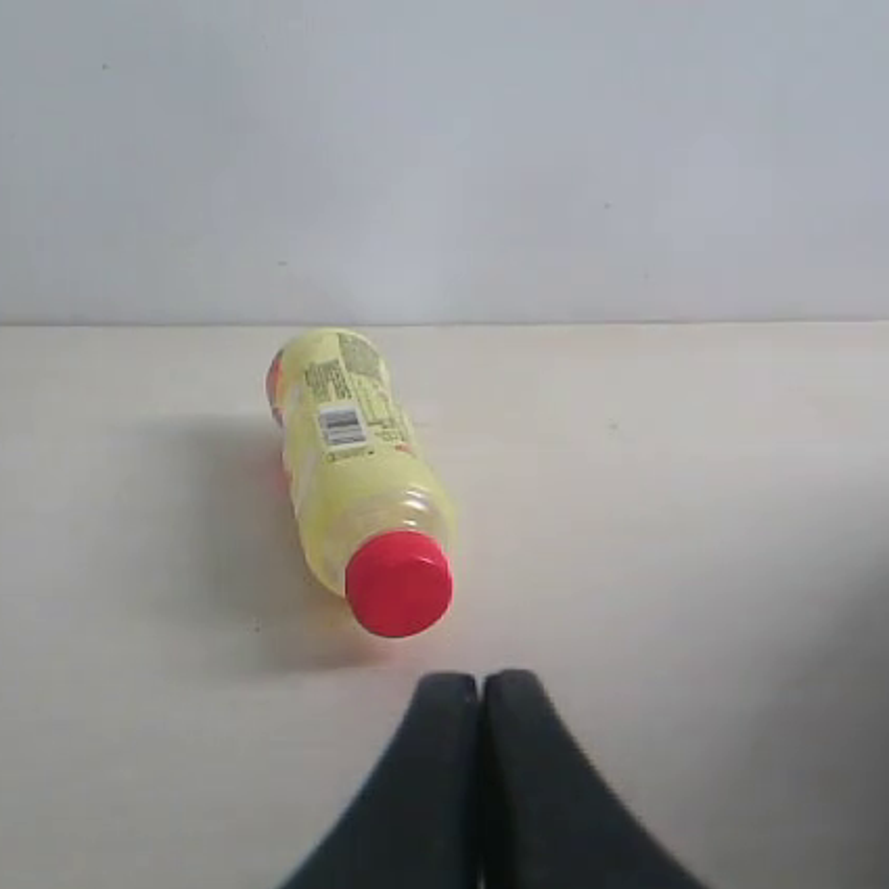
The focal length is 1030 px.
1. how wide is the red cap at (398, 576), more than 94 millimetres?
no
2. depth of the yellow bottle at (375, 517)
Give it in mm. Reply in plain English.
The depth is 386 millimetres.
3. How wide should I open the fingers to get around the yellow bottle at (375, 517)? Give it in mm. Reply in plain English.
Around 57 millimetres, I'd say.
4. What is the depth value of the red cap at (398, 576)? Give it in mm. Reply in plain English.
The camera is 372 millimetres from the red cap at (398, 576).
